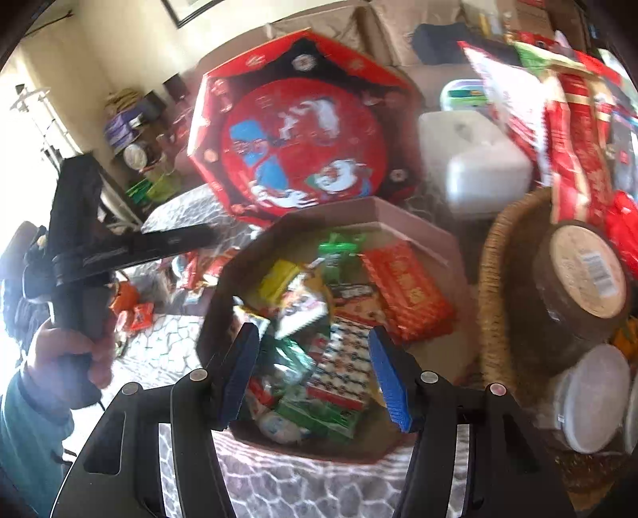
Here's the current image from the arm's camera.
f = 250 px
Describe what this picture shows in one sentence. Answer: A black gripper is held over an open box of colourful wrapped sweets on a patterned table cover, with a red lid, snack bags and a basket nearby, while a hand holds another black device on the left.
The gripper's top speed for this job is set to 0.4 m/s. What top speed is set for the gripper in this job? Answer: The gripper's top speed is set to 0.4 m/s.
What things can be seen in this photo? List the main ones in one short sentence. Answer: There is an octagonal box of wrapped sweets, a red decorated lid, a wicker basket, snack bags, plastic tubs, a patterned table cover, black gripper jaws and a hand holding a black device.
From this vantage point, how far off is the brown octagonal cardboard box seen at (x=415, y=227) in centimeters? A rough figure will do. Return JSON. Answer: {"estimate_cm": 24}
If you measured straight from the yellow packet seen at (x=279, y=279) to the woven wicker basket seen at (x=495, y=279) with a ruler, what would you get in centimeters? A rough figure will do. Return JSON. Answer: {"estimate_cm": 22}
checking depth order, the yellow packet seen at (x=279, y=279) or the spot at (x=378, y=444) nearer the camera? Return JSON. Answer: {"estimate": "spot at (x=378, y=444)"}
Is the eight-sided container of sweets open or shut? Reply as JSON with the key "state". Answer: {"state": "open"}
